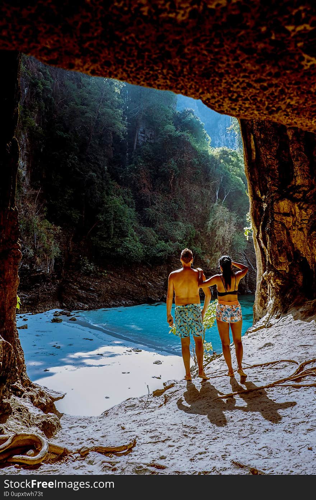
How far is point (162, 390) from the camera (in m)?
4.04
